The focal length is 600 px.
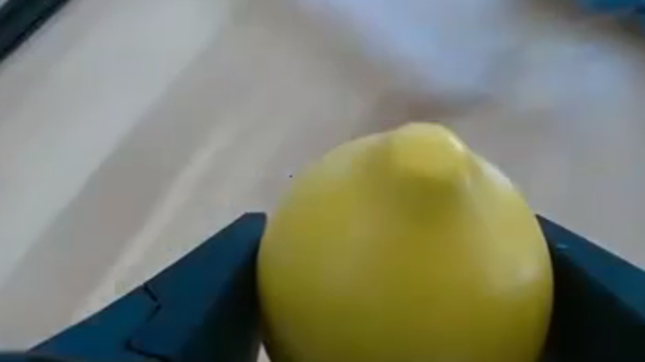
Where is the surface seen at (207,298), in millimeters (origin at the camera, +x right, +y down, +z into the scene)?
(-14, 14, 72)

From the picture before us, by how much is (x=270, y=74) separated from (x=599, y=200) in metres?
0.32

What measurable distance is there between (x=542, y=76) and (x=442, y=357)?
1.862ft

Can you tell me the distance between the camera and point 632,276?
0.251ft

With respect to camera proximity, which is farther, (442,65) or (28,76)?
(442,65)

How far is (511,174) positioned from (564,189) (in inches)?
2.20

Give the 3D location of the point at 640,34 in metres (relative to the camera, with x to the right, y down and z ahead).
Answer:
(0.369, -0.170, 0.676)

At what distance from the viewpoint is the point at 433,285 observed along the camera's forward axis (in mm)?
76

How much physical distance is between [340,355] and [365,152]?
27 mm

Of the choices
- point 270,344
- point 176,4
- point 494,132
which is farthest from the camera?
point 494,132

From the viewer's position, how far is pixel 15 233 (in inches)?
14.58

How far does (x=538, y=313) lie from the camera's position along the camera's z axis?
3.16 inches

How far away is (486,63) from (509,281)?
0.53 meters

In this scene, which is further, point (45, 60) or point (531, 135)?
point (531, 135)

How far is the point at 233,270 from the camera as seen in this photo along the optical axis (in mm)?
80

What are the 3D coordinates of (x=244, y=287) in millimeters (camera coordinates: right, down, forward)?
(-11, 15, 85)

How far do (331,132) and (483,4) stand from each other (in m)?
0.25

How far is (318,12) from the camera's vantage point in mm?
524

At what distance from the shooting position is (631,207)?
1.816 ft

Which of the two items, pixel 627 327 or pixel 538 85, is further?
pixel 538 85

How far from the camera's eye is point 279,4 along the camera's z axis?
51.6cm

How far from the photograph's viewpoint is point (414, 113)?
1.698 ft

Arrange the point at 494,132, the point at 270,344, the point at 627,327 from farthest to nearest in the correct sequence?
the point at 494,132, the point at 270,344, the point at 627,327
